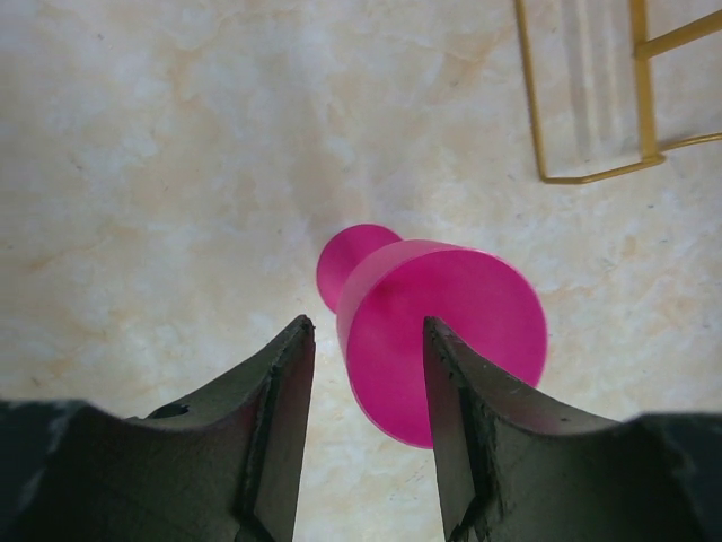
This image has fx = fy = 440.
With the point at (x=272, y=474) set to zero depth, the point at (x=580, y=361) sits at 29.1 centimetres.
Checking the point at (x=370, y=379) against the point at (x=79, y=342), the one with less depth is the point at (x=370, y=379).
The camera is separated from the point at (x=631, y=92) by 34.4 centimetres.
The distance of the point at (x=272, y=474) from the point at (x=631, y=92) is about 38.7 centimetres.
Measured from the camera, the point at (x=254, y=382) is 9.0 centimetres away.
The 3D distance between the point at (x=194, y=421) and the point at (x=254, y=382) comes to 2.4 centimetres.
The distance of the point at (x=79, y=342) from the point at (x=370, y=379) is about 23.2 centimetres.
